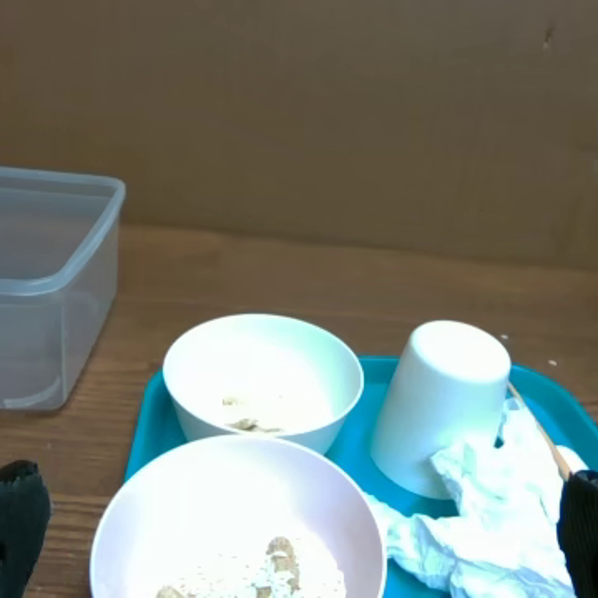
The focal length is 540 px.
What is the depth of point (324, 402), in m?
0.348
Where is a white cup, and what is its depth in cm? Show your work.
Location: (442, 407)
Endpoints: (413, 490), (474, 327)
Apparent size = √((474 - 413)² + (490 - 327)²) = 174 px
Real size ≈ 10.1 cm
Distance from the camera = focal length × real size / apparent size = 540 × 10.1 / 174 = 31.3 cm
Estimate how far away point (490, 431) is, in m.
0.288
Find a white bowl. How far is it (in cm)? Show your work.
Location: (240, 489)
Endpoints: (103, 516), (372, 516)
Apparent size = 372 - 103 = 269 px
Real size ≈ 11.4 cm
Distance from the camera = focal length × real size / apparent size = 540 × 11.4 / 269 = 22.9 cm
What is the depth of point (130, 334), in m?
0.421
